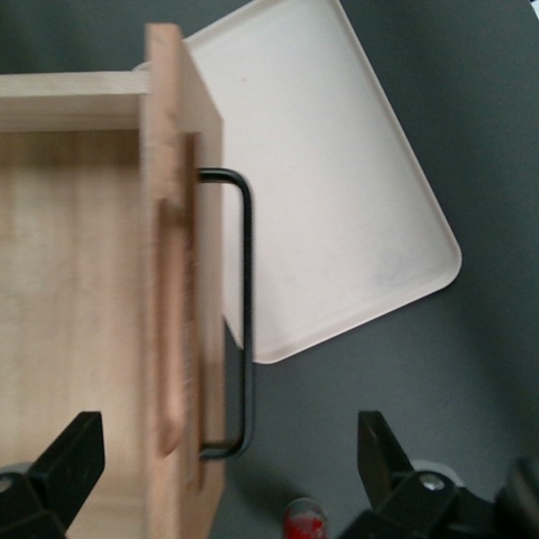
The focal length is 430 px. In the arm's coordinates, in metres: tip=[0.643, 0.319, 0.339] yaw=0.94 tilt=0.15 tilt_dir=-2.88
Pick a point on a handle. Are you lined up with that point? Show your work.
Handle: pixel (224, 449)
Spot straight below the gripper: (283, 305)
Error right in the picture ~ -0.021 m
Error up in the picture ~ -0.056 m
Picture right, in the arm's axes = (cos(yaw), sin(yaw)) = (cos(0.94), sin(0.94)) = (0.590, 0.808)
Picture up, in the arm's axes = (-sin(yaw), cos(yaw)) = (-0.808, 0.590)
Move = error right * picture right + error up * picture up = -0.021 * (0.590, 0.808) + (-0.056) * (-0.808, 0.590) = (0.033, -0.050) m
Target = tip + move = (0.643, 0.319) + (0.033, -0.050) = (0.676, 0.269) m
Length of the move = sqrt(0.033**2 + (-0.050)**2) = 0.060 m
Lined up (within 0.02 m)? 0.060 >= 0.02, so no
